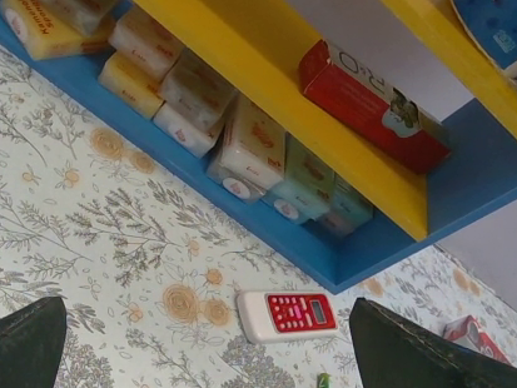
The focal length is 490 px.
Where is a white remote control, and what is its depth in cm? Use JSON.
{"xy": [274, 316], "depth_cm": 50.5}
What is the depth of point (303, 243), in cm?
59.5
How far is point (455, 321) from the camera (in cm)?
75.3
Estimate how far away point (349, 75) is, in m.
0.465
